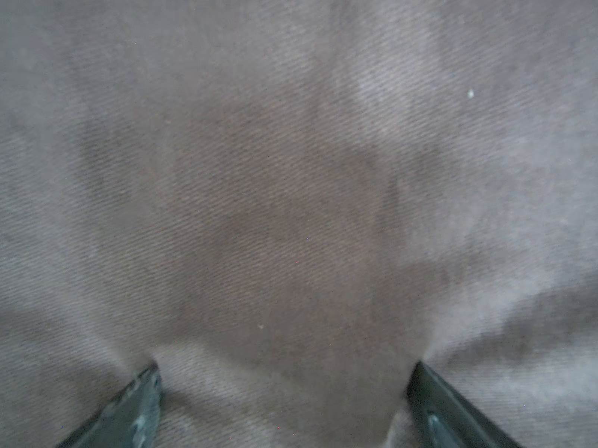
Does the hand's line of travel pass the cloth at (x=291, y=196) at a distance of 3.7cm or less? no
In the approach direction, what's the distance between the fingertips and the cloth (cm)? Reply in plain English. In the gripper's forward direction, the gap from the tips to the cloth measures 2.3cm.
